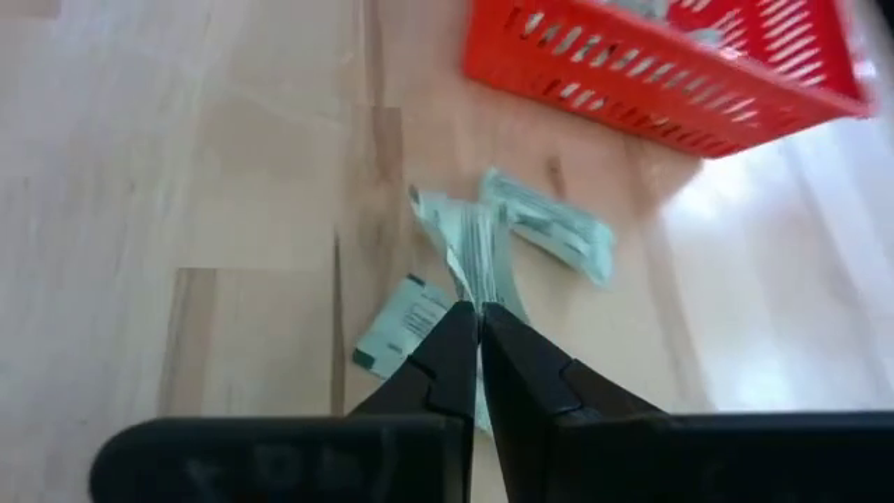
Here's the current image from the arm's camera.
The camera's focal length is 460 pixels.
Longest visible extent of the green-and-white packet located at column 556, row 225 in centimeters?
5.5 cm
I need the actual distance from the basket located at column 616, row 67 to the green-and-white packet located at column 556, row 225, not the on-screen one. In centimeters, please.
5.9 cm
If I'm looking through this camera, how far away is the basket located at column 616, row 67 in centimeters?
15.7 cm
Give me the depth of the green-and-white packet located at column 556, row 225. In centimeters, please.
15.7 cm
